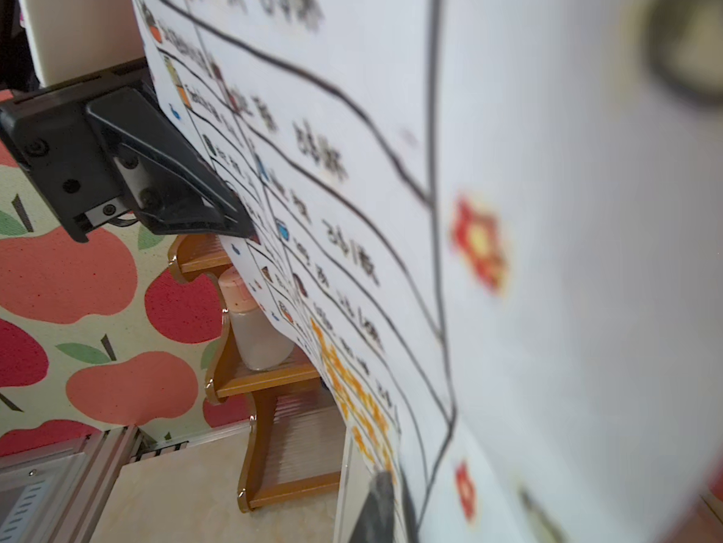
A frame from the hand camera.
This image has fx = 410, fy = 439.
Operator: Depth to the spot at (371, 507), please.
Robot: 8.2 centimeters
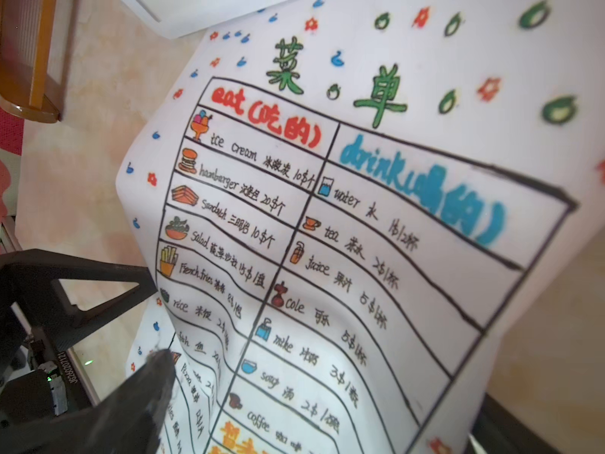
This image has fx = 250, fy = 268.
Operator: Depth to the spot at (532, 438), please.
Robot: 6.2 centimeters
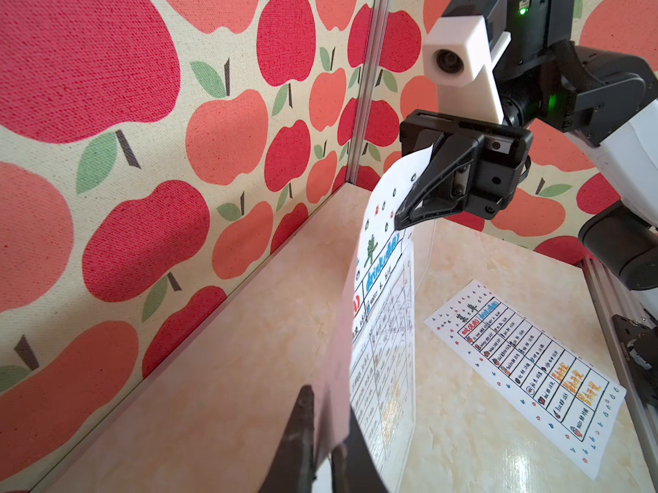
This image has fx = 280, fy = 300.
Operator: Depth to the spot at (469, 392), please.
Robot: 47.4 centimeters
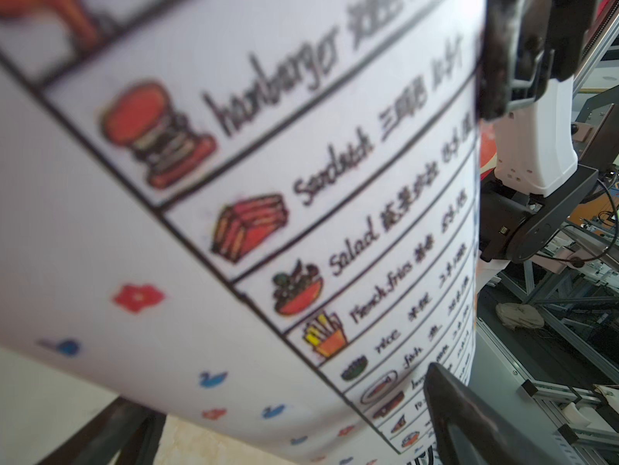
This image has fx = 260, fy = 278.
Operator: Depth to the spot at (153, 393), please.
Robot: 6.4 centimeters
